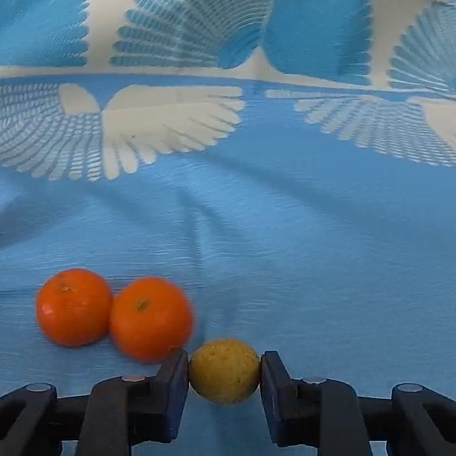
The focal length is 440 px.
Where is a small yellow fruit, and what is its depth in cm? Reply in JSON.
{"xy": [225, 370], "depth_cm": 12.4}
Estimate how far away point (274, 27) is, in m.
0.373
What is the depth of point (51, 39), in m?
0.328
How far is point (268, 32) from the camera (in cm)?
37.5
